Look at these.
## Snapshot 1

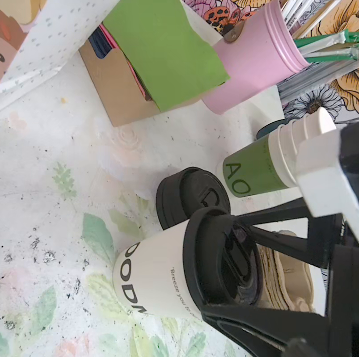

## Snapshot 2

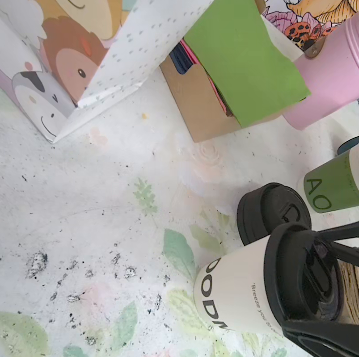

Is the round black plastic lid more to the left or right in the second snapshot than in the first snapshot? right
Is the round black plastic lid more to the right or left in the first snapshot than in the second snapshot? left
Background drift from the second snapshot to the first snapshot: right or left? left
